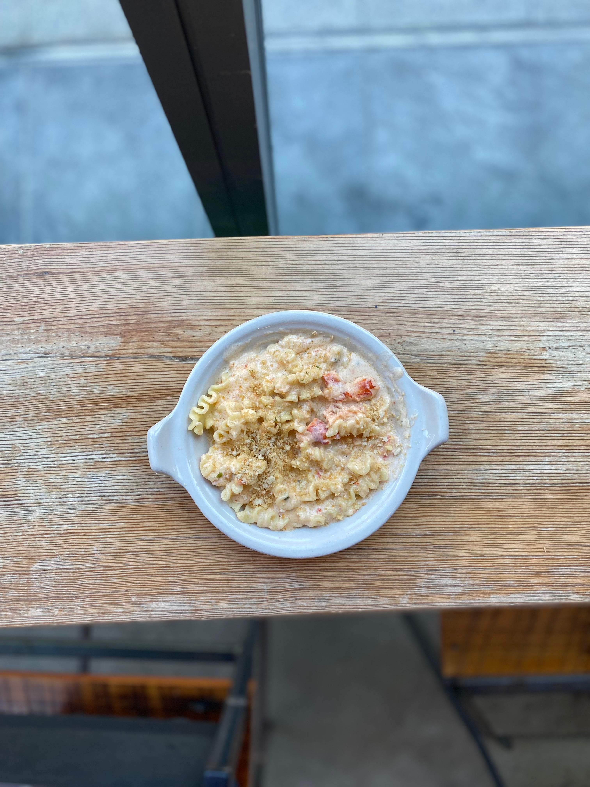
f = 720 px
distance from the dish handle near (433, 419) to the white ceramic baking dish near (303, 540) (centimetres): 11.1
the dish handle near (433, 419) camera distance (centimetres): 45.0
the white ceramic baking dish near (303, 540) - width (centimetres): 15.2
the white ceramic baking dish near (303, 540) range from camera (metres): 0.447
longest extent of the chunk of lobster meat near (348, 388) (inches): 1.3
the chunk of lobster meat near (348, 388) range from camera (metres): 0.454
